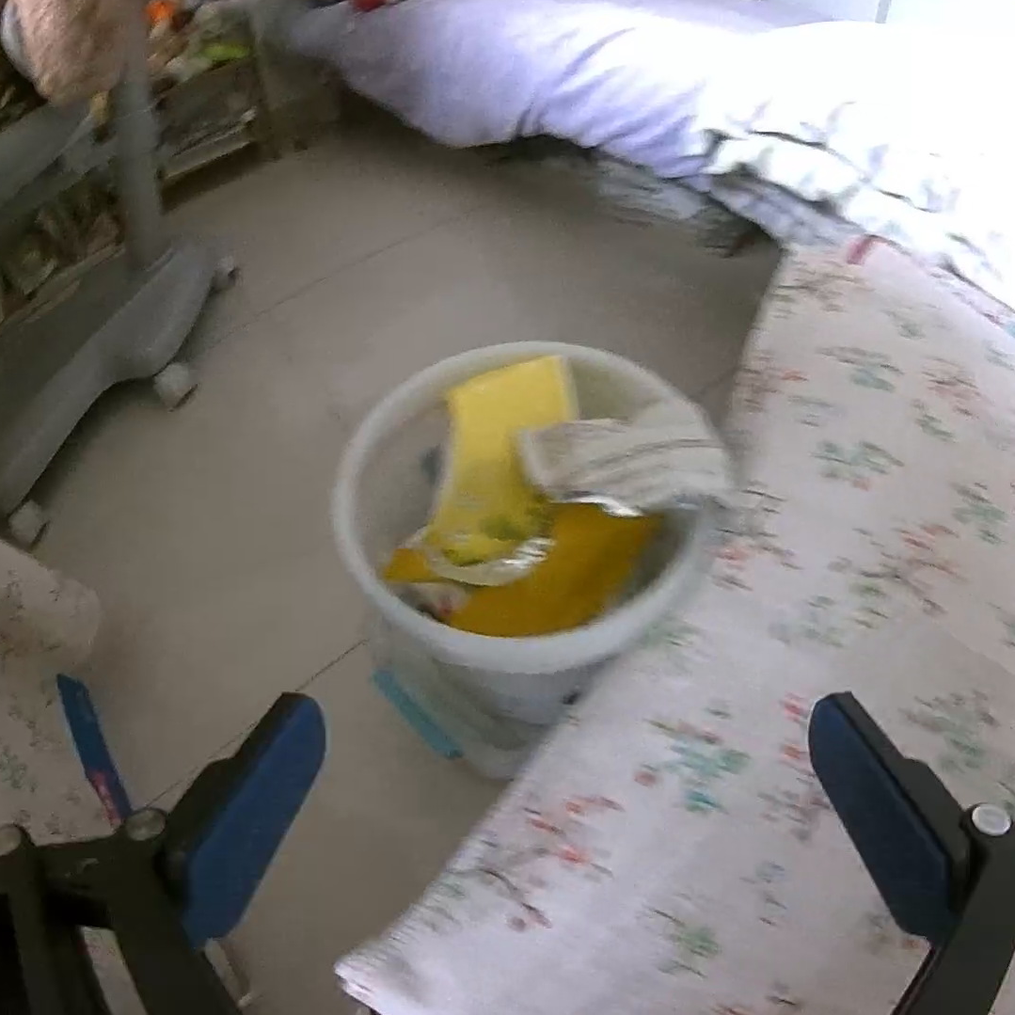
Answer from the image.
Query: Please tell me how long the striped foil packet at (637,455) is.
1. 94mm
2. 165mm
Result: 1. 94mm
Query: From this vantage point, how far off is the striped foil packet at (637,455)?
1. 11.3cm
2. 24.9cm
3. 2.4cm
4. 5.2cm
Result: 2. 24.9cm
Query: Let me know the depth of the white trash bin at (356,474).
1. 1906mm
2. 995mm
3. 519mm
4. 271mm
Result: 4. 271mm
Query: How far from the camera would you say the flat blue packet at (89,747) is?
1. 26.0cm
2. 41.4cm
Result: 2. 41.4cm
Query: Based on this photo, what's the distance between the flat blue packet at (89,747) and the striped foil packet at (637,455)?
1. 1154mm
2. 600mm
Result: 2. 600mm
